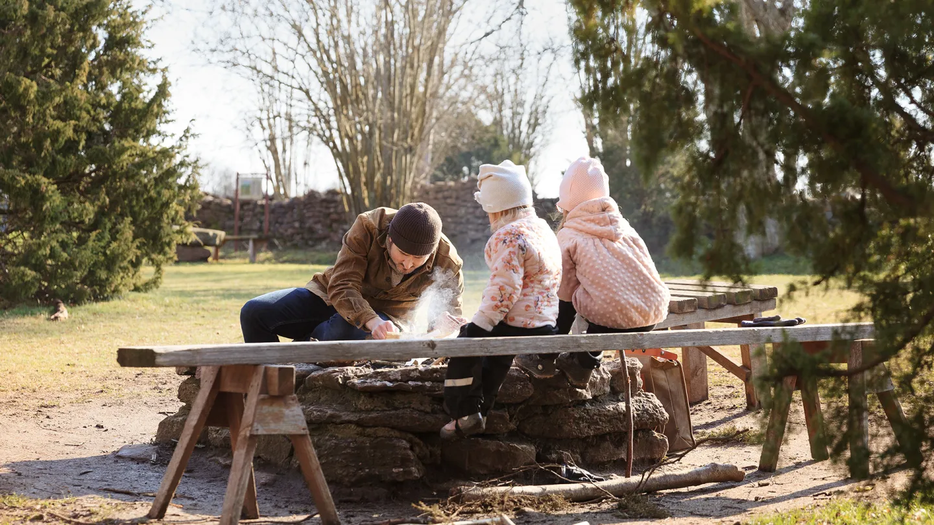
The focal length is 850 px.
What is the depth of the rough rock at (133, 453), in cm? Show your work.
Edges: (115, 452), (157, 453)
Actual span ≈ 23.8 cm
Span in pixels = sqrt((157 - 115)^2 + (453 - 452)^2) = 42 px
Distance from the camera = focal length * actual span / span in pixels = 850 * 23.8 / 42 = 481.7 cm
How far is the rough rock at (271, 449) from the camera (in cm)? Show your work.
Edges: (255, 451), (292, 451)
Actual span ≈ 19.7 cm
Span in pixels = 292 - 255 = 37 px
Distance from the camera = focal length * actual span / span in pixels = 850 * 19.7 / 37 = 452.6 cm
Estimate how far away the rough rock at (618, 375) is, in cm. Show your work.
Edges: (601, 365), (642, 365)
Actual span ≈ 23.9 cm
Span in pixels = 642 - 601 = 41 px
Distance from the camera = focal length * actual span / span in pixels = 850 * 23.9 / 41 = 495.5 cm
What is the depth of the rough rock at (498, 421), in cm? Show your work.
Edges: (485, 427), (516, 427)
Actual span ≈ 16.2 cm
Span in pixels = 516 - 485 = 31 px
Distance from the camera = focal length * actual span / span in pixels = 850 * 16.2 / 31 = 444.2 cm
